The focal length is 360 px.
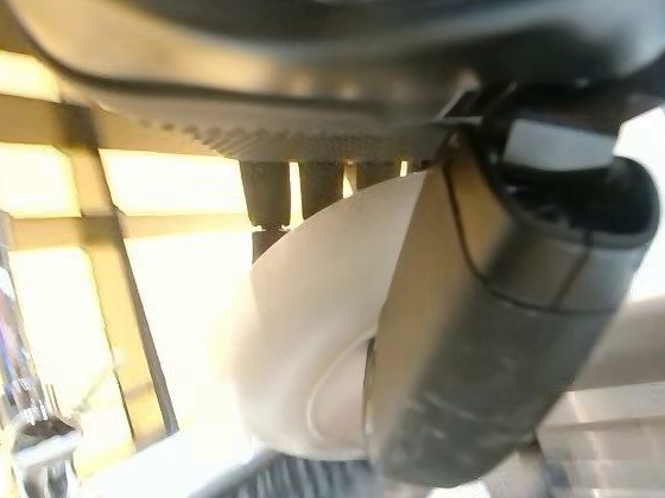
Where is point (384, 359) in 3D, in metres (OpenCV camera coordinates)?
(0.012, 0.026, 0.082)

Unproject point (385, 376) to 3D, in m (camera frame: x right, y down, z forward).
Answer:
(0.012, 0.029, 0.081)

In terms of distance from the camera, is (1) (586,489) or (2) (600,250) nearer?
(2) (600,250)

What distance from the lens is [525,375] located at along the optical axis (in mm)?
60

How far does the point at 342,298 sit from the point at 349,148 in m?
0.04

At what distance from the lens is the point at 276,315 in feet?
0.34

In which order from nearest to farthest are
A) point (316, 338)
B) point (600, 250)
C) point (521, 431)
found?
point (600, 250), point (521, 431), point (316, 338)

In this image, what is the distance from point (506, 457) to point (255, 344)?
2.79 inches

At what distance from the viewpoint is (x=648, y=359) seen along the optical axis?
7.86 inches

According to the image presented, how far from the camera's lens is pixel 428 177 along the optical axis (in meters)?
0.07

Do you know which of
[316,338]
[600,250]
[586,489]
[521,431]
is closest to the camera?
[600,250]

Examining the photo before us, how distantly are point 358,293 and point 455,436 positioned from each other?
4.0cm

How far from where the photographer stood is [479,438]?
0.236 ft

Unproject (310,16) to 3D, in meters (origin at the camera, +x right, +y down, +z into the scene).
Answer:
(-0.003, -0.028, 0.045)

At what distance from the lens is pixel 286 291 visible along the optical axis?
0.10 metres

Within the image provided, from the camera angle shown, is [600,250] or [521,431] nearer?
[600,250]

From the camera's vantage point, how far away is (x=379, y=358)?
3.35 inches

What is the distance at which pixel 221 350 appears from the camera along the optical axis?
0.11 meters

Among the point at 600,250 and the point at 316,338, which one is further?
the point at 316,338

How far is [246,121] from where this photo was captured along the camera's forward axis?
0.203 feet

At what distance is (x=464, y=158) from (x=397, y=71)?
1.6cm

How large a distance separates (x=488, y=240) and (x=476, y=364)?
0.078 ft
